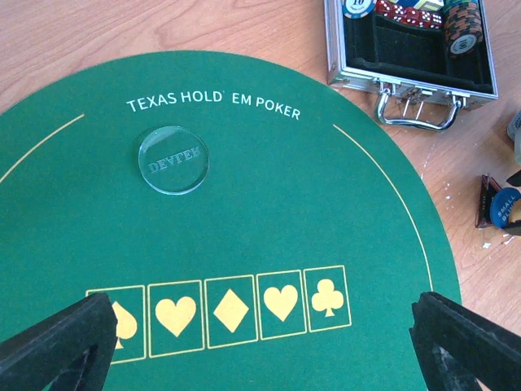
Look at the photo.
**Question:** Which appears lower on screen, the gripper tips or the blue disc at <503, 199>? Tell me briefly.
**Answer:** The gripper tips are lower in the photo.

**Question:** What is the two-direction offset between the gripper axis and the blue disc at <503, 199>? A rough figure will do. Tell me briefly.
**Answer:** It's 27cm to the right and 8cm down.

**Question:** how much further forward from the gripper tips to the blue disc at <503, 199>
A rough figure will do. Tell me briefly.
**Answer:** Approx. 25cm.

